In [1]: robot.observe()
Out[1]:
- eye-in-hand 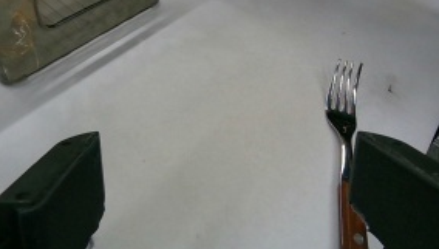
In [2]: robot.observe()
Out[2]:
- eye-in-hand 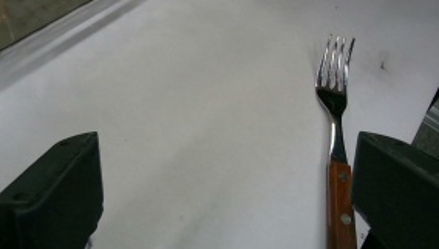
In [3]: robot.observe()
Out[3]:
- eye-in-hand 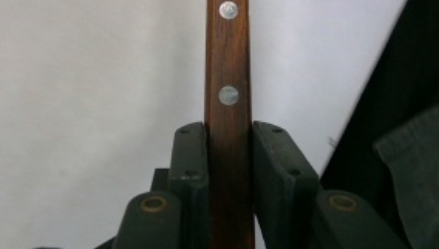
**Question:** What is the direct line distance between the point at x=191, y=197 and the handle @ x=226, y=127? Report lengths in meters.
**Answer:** 0.025 meters.

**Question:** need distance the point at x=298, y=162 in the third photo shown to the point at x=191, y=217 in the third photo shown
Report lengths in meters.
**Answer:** 0.027 meters.

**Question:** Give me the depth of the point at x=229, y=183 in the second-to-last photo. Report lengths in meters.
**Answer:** 0.199 meters.

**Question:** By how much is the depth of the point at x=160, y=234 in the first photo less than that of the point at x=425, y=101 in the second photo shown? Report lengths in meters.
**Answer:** 0.089 meters.

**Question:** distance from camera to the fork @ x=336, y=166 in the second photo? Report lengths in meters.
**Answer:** 0.211 meters.

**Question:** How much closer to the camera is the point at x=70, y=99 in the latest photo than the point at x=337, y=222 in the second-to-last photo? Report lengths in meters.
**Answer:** 0.059 meters.

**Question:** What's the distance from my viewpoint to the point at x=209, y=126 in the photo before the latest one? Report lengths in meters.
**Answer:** 0.217 meters.

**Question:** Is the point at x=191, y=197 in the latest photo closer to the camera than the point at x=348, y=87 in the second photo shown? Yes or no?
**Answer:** Yes.

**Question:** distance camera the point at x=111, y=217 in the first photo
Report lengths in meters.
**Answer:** 0.184 meters.

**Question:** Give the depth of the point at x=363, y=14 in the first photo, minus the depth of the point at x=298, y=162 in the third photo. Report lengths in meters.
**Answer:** 0.275 meters.

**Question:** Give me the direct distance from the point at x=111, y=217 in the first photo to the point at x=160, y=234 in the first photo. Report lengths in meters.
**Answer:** 0.029 meters.

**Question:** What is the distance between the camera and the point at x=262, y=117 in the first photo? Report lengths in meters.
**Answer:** 0.247 meters.

